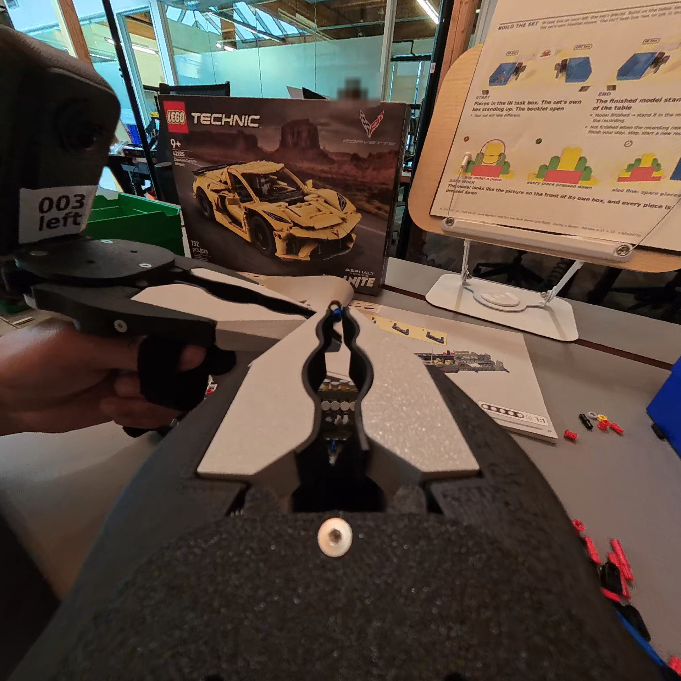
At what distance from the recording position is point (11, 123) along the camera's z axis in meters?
0.111

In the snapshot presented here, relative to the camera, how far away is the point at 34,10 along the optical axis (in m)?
3.986

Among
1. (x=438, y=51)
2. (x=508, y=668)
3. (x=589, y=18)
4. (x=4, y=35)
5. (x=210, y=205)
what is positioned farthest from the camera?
(x=438, y=51)

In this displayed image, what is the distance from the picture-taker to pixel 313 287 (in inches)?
17.87

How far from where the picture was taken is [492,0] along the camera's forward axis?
2.506 meters

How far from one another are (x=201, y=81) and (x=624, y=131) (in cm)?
611.4

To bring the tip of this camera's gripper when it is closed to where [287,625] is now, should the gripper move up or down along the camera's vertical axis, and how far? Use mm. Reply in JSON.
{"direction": "down", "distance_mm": 55}

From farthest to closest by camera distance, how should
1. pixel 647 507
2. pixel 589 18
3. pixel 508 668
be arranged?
pixel 589 18 > pixel 647 507 > pixel 508 668

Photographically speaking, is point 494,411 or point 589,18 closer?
point 494,411

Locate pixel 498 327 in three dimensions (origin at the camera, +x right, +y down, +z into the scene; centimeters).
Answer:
(24.0, -2.0, 43.4)

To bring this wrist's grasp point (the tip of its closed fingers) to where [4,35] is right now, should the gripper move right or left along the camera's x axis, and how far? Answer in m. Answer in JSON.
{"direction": "left", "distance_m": 0.118}

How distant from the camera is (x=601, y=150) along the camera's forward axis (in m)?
0.327

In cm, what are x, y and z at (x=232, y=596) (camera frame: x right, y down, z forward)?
(-1.6, 3.9, 4.3)

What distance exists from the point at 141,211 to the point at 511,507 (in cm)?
75.0

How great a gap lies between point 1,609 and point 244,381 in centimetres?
19.1

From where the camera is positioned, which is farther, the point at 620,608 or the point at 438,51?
the point at 438,51

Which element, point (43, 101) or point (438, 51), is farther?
point (438, 51)

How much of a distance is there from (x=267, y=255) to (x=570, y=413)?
1.601 ft

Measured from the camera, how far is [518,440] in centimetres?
26.5

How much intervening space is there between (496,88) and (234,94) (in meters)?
5.374

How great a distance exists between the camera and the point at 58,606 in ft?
0.497

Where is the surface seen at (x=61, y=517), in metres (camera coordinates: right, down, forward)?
(-0.188, 0.119, 0.193)

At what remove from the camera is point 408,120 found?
0.385 m

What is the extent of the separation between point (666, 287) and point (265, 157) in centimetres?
266.5

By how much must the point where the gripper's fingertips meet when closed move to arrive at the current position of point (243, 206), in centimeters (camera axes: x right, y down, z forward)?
(-16.3, -21.1, 33.1)

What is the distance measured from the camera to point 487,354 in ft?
1.212

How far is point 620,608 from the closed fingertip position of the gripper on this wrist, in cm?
23.6
